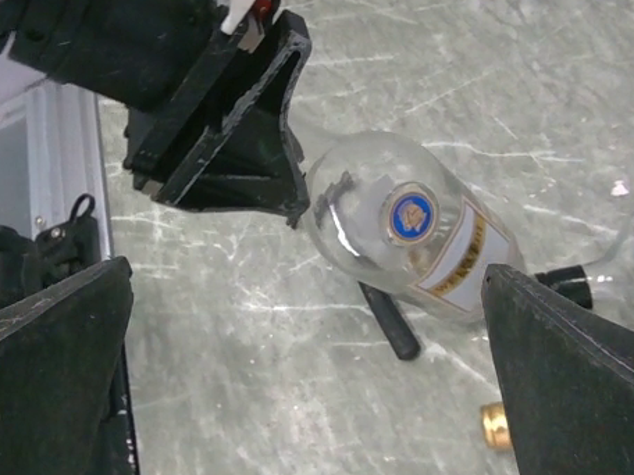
[request] The bottle seen at x=399, y=225: left or right of the hand?
[reply] Right.
[request] Forward distance along the gripper's axis, fingertips to the bottle seen at x=399, y=225?
[reply] 11.4 centimeters.
